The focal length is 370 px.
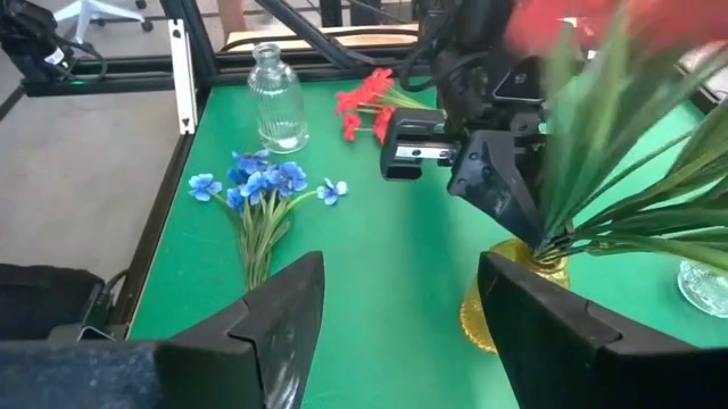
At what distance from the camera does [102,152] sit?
170.4 cm

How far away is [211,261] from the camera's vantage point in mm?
380

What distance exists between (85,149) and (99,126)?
0.164 metres

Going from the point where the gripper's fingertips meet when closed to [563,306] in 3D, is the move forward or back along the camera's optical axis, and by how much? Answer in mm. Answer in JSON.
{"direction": "back", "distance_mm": 38}

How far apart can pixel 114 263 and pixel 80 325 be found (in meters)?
1.267

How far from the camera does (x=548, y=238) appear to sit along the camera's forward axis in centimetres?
22.7

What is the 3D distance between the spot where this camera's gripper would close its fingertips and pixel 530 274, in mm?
35

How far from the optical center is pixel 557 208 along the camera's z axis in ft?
0.726

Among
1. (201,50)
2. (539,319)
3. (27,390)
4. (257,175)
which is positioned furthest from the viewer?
(201,50)

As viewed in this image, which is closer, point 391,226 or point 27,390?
point 27,390

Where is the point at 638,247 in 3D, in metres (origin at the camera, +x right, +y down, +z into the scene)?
(0.136, 0.020, 0.184)

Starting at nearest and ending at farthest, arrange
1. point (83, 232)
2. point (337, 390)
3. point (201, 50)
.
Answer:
point (337, 390), point (201, 50), point (83, 232)

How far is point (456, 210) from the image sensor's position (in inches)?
16.55

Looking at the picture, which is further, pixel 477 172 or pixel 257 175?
pixel 257 175

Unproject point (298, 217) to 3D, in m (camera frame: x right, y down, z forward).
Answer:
(-0.080, 0.012, 0.415)

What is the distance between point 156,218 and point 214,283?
0.387 feet

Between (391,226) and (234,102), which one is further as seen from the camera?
(234,102)

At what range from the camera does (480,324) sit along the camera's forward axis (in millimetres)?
310

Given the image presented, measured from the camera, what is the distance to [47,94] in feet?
1.851

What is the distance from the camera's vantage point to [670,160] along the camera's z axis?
467 mm

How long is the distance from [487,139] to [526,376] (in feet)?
0.581

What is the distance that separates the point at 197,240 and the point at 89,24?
296.7 cm

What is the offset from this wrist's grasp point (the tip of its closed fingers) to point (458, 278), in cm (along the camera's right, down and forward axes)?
(7.9, 5.4, 25.9)

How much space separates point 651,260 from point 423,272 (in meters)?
0.239

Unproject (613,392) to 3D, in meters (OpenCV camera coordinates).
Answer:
(0.037, 0.028, 0.055)

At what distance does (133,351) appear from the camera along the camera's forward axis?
0.035 metres

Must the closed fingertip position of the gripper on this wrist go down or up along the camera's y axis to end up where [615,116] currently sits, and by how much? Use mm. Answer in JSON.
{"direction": "up", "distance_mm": 63}
